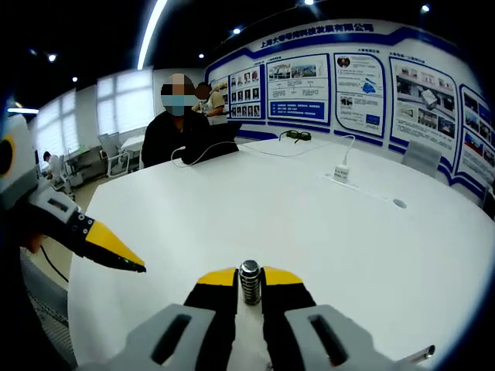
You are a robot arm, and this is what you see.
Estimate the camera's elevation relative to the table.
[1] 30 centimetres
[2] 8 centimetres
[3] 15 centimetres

3

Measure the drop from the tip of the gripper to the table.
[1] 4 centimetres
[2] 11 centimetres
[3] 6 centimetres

1

